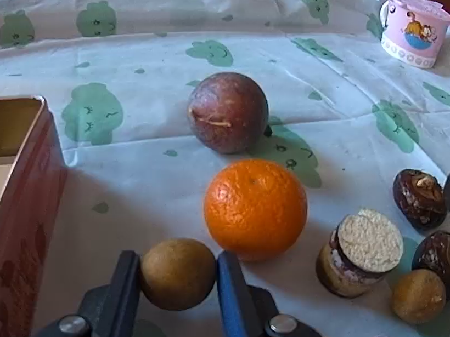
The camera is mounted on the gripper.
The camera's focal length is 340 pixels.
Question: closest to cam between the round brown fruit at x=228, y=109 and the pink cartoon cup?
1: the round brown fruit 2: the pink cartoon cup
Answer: 1

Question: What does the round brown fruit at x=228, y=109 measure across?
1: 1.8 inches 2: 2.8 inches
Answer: 1

